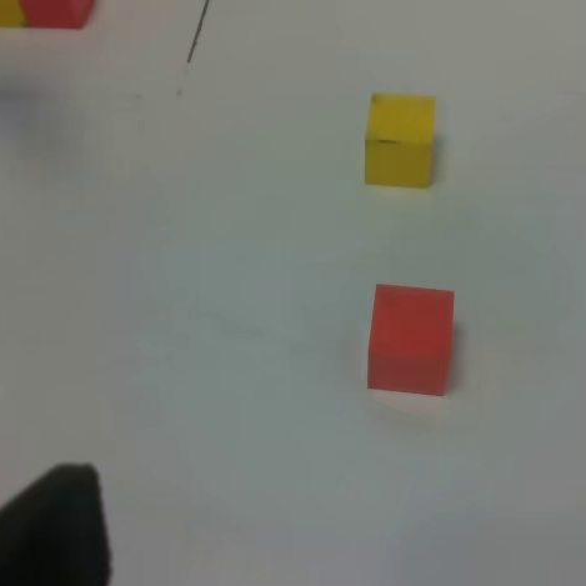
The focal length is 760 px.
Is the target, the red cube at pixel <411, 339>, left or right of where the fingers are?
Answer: Aligning the TCP with the red cube at pixel <411, 339> requires a shift to the right.
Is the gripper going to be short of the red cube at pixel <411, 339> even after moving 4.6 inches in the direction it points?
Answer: Yes.
